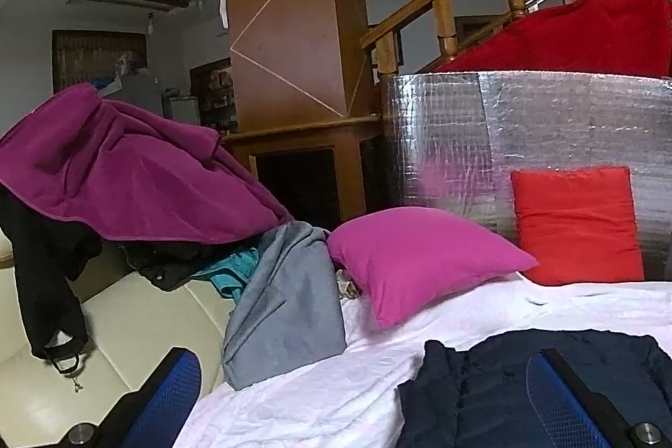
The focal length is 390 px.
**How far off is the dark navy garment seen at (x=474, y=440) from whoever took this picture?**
420 millimeters

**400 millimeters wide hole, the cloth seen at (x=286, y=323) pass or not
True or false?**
true

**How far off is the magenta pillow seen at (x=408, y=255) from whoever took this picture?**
779 millimeters

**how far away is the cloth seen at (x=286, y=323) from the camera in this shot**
772 millimeters

